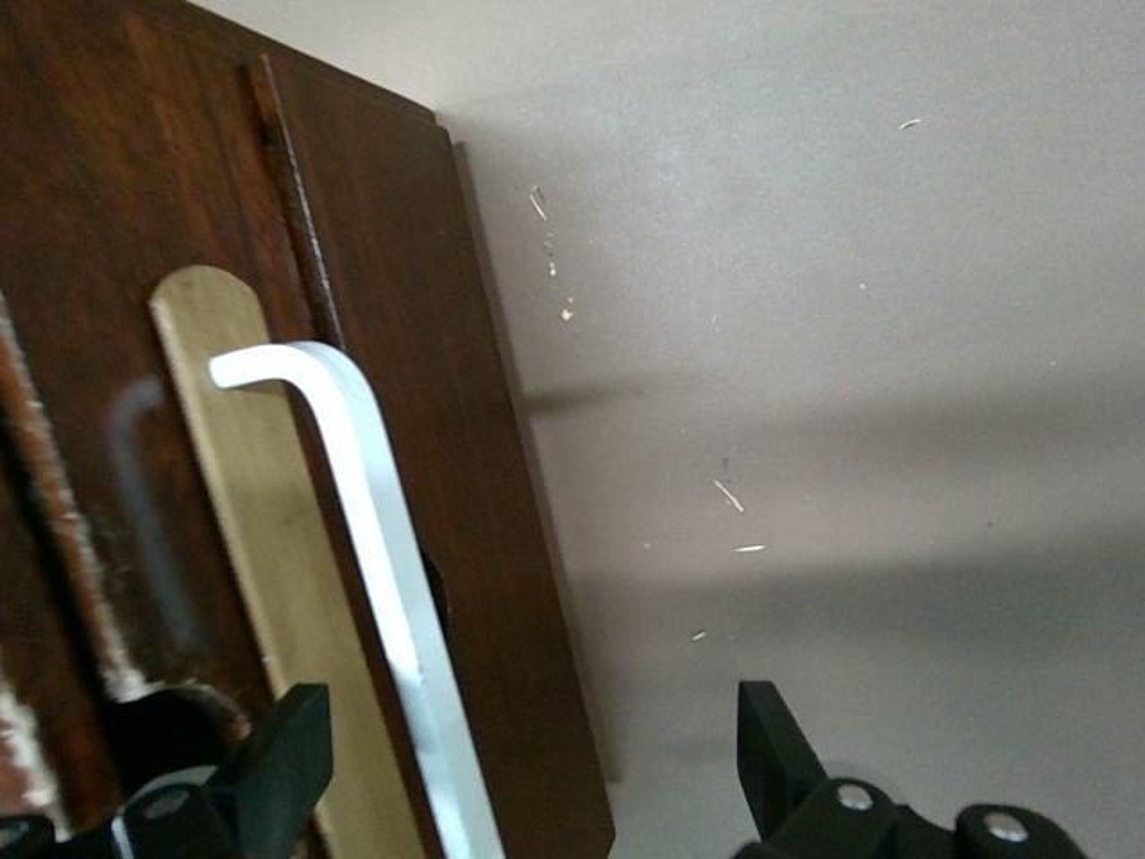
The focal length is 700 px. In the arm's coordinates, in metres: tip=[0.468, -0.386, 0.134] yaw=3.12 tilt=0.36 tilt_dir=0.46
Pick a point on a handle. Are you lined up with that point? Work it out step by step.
Handle: pixel (385, 591)
Spot straight below the gripper: (659, 503)
Offset right in the image ≈ -0.028 m
Offset up in the image ≈ 0.031 m, ignoring height (the point only appears below the landing spot because of the viewpoint)
Image right, in the arm's axes = (cos(yaw), sin(yaw)) = (cos(3.12), sin(3.12)) = (-1.000, 0.022)
Image up, in the arm's axes = (-sin(yaw), cos(yaw)) = (-0.022, -1.000)
Move = offset right × image right + offset up × image up = -0.028 × (-1.000, 0.022) + 0.031 × (-0.022, -1.000) = (0.027, -0.032) m
Goal = tip + move = (0.468, -0.386) + (0.027, -0.032) = (0.495, -0.418) m
Distance to move = √(0.027² + (-0.032)²) = 0.042 m
Lined up (within 0.02 m)? 0.042 ≥ 0.02, so no
